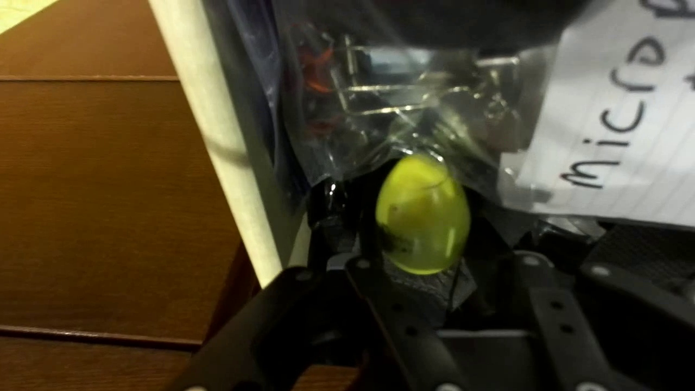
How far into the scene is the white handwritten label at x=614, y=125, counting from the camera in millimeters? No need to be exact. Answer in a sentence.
It's roughly 108 mm from the lens.
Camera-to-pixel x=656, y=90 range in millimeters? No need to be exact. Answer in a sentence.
It's about 100 mm away.
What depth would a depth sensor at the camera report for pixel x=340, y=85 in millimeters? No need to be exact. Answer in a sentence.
Pixel x=340, y=85 sits about 125 mm away.
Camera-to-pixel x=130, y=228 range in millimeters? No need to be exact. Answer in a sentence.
Pixel x=130, y=228 sits about 218 mm away.
